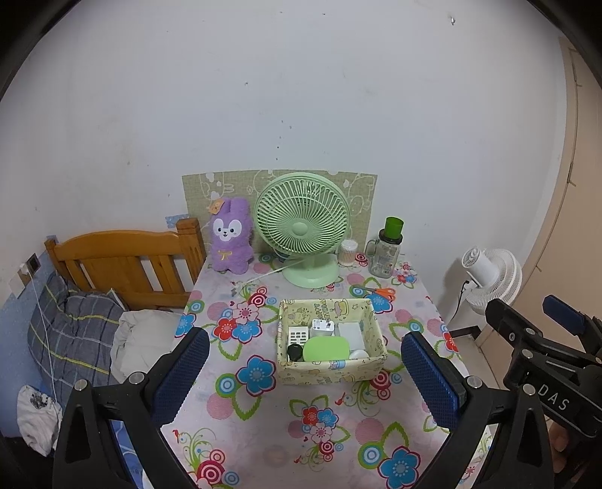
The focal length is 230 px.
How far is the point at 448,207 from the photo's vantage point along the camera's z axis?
72.1cm

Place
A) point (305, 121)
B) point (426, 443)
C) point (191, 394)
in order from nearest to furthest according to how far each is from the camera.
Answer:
1. point (426, 443)
2. point (191, 394)
3. point (305, 121)

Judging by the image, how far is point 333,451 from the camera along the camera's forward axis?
0.31 m

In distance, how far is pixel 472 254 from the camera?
2.334 feet

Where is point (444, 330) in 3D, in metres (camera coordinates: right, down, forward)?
(0.381, 0.184, 0.525)

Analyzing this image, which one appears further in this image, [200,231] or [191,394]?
[200,231]

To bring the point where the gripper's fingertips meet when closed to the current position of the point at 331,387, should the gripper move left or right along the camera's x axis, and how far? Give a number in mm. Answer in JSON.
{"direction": "right", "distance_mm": 56}

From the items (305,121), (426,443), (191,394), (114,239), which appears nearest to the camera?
(426,443)

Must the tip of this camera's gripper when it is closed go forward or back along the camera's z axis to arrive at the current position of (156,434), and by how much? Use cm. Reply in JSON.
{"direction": "back", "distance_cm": 8.9}

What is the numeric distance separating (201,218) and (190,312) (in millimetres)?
311

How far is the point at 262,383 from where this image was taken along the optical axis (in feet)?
1.38

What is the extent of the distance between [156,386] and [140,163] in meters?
0.76

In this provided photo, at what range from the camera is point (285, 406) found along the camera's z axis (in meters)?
0.38

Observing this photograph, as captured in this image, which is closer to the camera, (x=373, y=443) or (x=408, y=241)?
(x=373, y=443)

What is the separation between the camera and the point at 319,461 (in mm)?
293

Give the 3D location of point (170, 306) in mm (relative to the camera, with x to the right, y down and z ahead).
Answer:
(-569, 185, 860)

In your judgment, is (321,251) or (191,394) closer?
(191,394)

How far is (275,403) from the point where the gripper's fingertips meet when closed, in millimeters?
353

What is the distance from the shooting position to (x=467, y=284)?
75.0cm

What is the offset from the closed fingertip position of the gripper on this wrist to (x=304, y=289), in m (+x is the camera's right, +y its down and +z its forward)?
(0.003, 0.040, 0.518)

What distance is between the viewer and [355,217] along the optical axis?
73.4cm

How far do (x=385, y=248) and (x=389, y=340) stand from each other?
26.4 cm

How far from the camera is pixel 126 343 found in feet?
1.67

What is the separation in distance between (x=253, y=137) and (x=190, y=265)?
0.48m

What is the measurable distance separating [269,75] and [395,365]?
2.555 feet

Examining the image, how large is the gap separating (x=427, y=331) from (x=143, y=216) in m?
0.96

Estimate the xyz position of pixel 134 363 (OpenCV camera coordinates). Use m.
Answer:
(-0.467, 0.277, 0.465)
